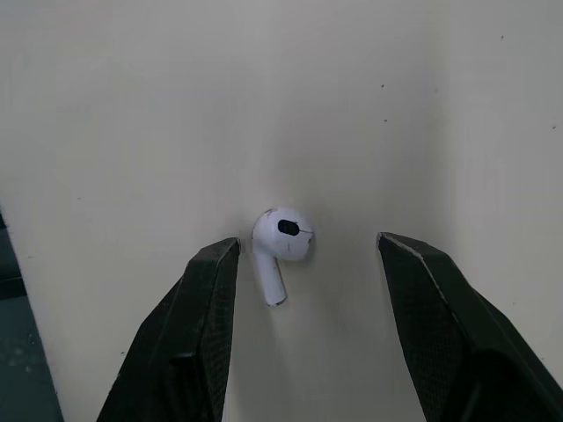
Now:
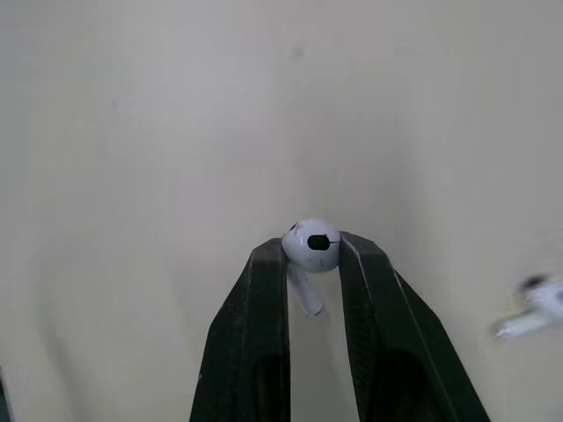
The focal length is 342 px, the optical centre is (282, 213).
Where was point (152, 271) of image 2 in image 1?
[190, 113]
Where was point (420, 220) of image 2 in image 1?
[545, 81]
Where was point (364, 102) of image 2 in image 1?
out of view
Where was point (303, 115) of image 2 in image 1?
out of view
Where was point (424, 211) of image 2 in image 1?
[554, 69]
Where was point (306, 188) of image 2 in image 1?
[404, 19]
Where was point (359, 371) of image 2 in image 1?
on the gripper
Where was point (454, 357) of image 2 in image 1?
on the gripper
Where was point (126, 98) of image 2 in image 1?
out of view
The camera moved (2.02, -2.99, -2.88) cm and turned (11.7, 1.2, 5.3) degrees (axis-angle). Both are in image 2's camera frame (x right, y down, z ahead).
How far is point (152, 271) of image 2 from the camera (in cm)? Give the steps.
Same point in image 1: (190, 113)
Lens distortion: small
With the camera's turn undone = (190, 113) rotated by (-11.7, -1.2, -5.3) degrees = (180, 194)
Parallax in y = 194 - 271 = -77 px
Pixels from centre = 194 - 213 = -19 px
Depth = (focal length * move down - pixels from centre * move ahead) / parallax = (342 * (-2.99) - (-19) * (-2.88)) / (-77) = (-1022.58 - 54.72) / (-77) = -1077.3 / (-77) = 14.0 cm
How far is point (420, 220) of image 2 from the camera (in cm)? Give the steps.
Same point in image 1: (545, 81)
Lens distortion: small
With the camera's turn undone = (545, 81) rotated by (-11.7, -1.2, -5.3) degrees = (509, 136)
Parallax in x = 509 - 420 = 89 px
Pixels from centre = 509 - 282 = 227 px
Depth = (focal length * move right - pixels from centre * move ahead) / parallax = (342 * 2.02 - 227 * (-2.88)) / 89 = (690.84 - (-653.76)) / 89 = 1344.6 / 89 = 15.1 cm
